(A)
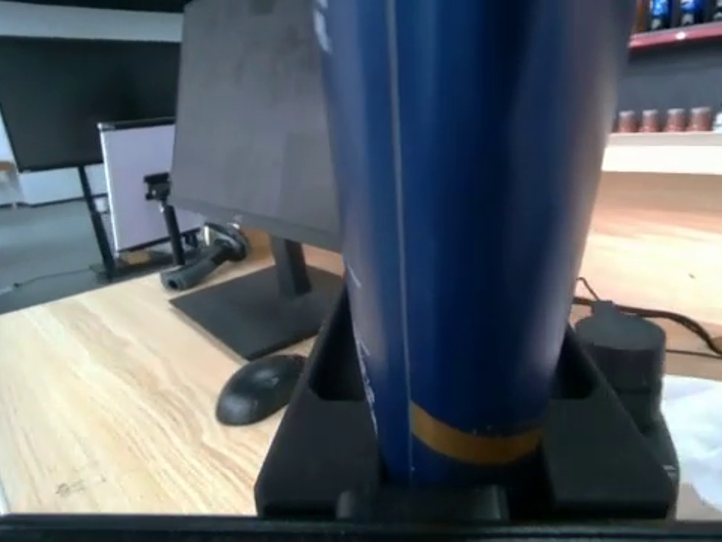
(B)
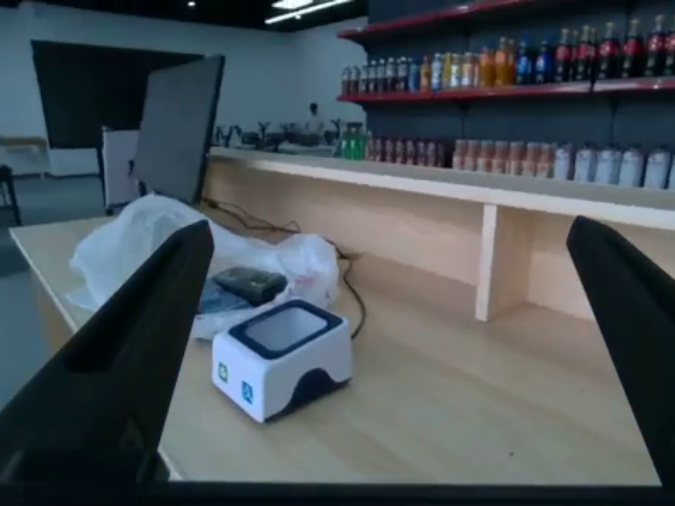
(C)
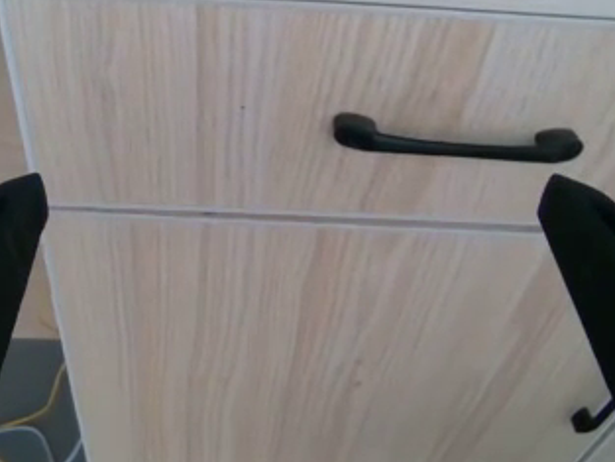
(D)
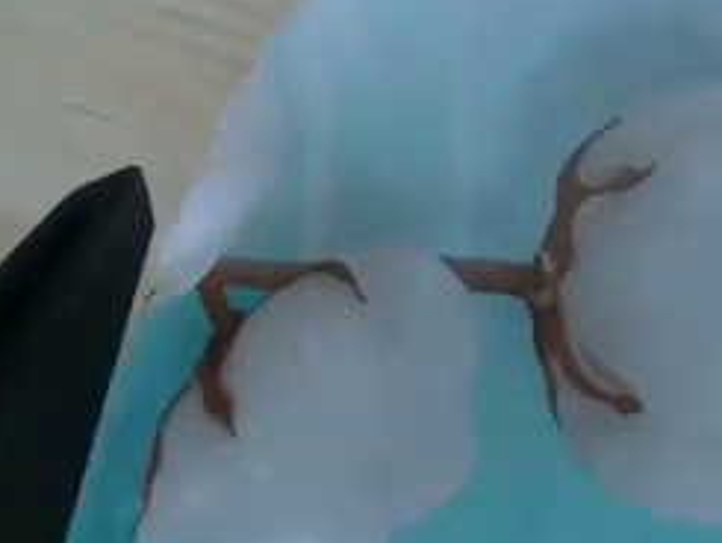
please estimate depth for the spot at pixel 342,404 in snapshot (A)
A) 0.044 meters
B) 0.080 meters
B
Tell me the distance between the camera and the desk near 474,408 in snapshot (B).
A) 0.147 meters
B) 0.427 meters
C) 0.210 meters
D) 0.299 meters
B
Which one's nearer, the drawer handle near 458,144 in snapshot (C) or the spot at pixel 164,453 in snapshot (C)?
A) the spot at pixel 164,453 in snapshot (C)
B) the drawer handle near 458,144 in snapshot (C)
B
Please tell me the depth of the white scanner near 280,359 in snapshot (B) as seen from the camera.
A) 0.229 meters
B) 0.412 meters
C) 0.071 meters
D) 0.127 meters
B
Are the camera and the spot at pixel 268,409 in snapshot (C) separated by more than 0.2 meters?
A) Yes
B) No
A
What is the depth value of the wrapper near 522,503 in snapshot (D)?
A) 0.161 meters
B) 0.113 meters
B
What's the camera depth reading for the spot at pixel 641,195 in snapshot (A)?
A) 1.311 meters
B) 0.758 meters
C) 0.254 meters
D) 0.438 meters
D
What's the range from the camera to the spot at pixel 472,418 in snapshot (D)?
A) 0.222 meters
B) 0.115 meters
B
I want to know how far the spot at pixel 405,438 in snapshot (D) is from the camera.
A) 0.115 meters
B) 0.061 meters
A
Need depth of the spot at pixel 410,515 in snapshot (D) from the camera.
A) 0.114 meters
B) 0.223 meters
A
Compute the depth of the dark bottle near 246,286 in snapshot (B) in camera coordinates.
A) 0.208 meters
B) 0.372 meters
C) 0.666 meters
C
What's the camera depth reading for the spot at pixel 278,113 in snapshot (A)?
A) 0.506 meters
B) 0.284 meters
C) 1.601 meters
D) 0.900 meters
A
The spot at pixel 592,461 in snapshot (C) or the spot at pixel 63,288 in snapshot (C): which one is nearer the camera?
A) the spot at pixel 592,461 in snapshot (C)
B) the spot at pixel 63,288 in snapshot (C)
B
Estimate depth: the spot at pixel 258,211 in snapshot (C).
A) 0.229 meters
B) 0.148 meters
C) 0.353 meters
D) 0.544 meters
C
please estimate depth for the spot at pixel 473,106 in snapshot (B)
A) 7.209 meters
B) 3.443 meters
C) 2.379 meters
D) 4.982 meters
C
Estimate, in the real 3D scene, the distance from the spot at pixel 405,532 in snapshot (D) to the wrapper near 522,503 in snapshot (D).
0.014 meters
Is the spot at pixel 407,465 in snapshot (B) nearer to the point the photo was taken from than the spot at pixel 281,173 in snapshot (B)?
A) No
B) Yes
B
